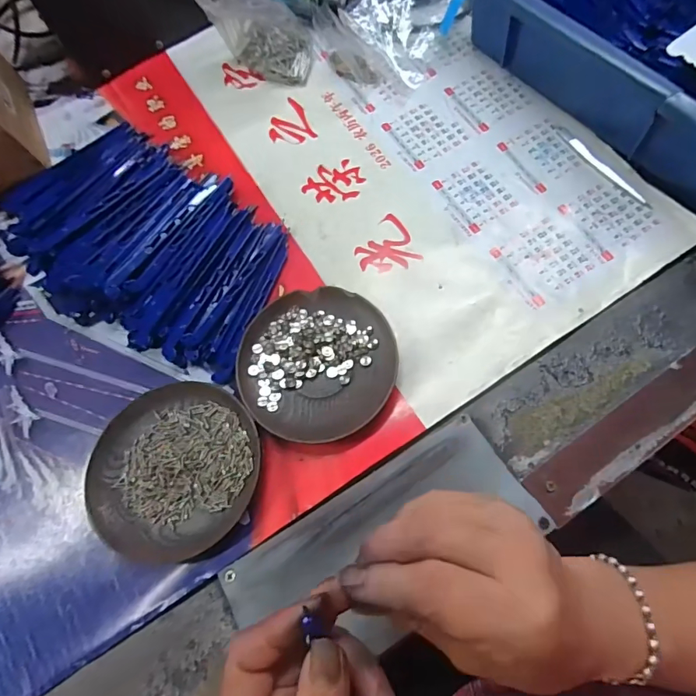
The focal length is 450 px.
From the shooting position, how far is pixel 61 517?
1.107 ft

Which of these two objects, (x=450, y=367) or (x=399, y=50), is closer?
(x=450, y=367)

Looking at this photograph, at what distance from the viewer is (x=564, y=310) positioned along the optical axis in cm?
33.0

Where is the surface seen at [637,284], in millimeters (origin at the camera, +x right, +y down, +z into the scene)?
(226, -49, 329)

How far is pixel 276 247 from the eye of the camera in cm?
38.2

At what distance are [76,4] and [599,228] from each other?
1.697 ft

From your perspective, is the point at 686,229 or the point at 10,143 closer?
the point at 686,229

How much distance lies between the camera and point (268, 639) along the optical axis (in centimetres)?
19.4

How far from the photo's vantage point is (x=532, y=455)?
0.304m

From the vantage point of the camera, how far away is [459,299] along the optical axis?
347 millimetres

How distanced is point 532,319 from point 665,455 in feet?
2.165

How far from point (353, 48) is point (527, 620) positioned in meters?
0.457

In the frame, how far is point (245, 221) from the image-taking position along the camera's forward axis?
1.260 ft

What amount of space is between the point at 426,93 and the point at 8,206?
1.293 ft

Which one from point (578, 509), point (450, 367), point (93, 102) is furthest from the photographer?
point (93, 102)

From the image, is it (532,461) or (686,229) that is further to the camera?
(686,229)

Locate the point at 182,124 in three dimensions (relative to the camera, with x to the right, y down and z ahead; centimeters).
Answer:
(-15.5, -21.4, 44.6)

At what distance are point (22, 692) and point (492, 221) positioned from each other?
0.458 meters

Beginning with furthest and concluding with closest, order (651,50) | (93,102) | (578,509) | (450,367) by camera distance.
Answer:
(93,102) > (651,50) > (450,367) > (578,509)

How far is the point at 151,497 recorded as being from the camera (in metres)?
0.321

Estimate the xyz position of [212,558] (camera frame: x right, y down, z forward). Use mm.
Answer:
(-88, 139, 308)

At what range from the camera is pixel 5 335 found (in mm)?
396

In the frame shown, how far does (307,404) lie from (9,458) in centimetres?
22.5
